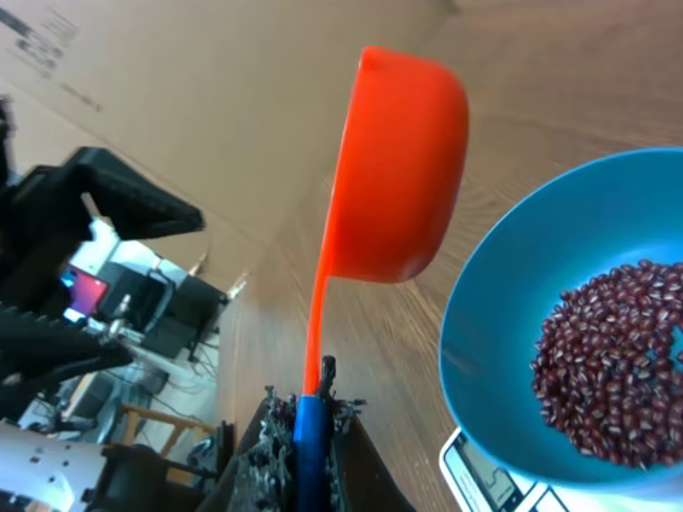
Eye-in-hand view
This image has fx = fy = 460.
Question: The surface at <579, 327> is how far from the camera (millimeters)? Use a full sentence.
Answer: Looking through the camera, the surface at <579, 327> is about 278 mm away.

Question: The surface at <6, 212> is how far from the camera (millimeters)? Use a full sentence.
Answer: Looking through the camera, the surface at <6, 212> is about 243 mm away.

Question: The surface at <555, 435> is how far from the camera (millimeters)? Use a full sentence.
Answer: Looking through the camera, the surface at <555, 435> is about 257 mm away.

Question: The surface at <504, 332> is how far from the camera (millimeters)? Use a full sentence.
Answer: Looking through the camera, the surface at <504, 332> is about 298 mm away.

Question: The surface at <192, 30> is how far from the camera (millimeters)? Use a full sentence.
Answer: Looking through the camera, the surface at <192, 30> is about 833 mm away.

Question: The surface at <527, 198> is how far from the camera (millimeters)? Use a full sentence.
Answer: Looking through the camera, the surface at <527, 198> is about 281 mm away.

